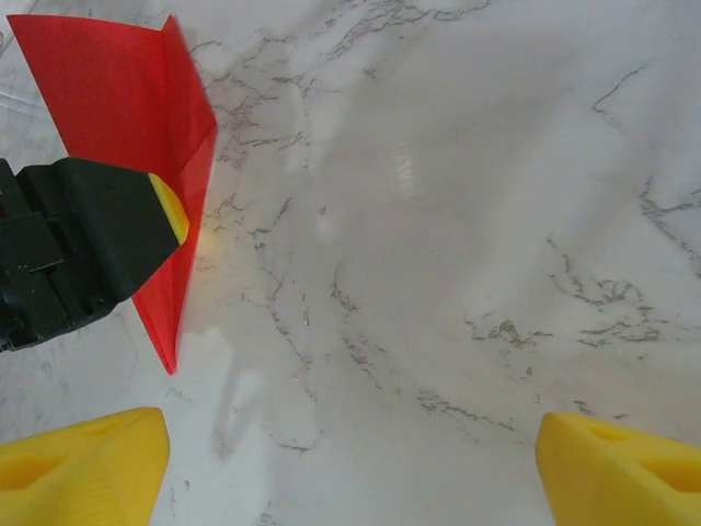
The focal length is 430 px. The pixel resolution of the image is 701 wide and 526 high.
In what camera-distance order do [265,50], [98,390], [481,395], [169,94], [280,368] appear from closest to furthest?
[481,395], [280,368], [265,50], [169,94], [98,390]

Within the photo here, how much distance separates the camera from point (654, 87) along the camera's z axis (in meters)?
0.106

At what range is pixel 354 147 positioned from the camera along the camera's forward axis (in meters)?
0.164

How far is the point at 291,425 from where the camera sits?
0.172 meters

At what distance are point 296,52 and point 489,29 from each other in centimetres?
9.0

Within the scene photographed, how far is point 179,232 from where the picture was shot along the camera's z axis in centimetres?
19.8

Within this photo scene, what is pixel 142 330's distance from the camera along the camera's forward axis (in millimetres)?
254

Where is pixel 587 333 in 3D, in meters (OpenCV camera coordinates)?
(0.061, 0.017, 0.110)

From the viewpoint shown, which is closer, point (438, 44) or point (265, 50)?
point (438, 44)

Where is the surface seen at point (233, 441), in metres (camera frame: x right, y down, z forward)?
(-0.053, 0.079, 0.194)

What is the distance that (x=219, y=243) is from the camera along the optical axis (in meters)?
0.213

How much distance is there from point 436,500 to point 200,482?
5.05 inches

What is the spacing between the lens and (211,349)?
0.688ft

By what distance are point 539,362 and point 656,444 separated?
4.3 centimetres

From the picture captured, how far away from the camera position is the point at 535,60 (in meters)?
0.124

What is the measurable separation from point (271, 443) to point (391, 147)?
12.8cm

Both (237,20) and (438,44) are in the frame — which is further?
(237,20)

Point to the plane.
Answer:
(110, 88)
